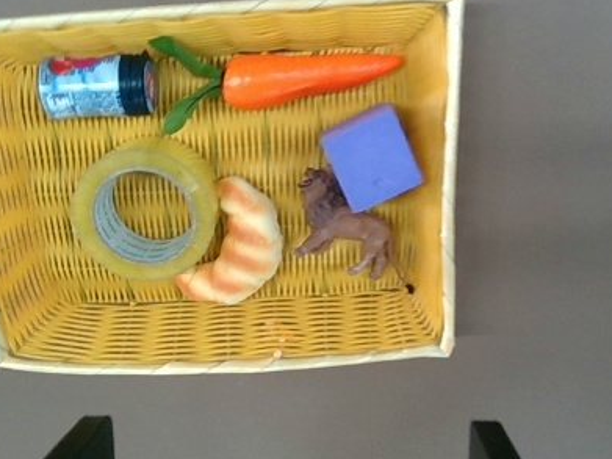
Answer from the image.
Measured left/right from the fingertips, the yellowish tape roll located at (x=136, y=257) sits 15.1 cm to the left.
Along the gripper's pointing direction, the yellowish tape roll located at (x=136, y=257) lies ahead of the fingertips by 33.7 cm.
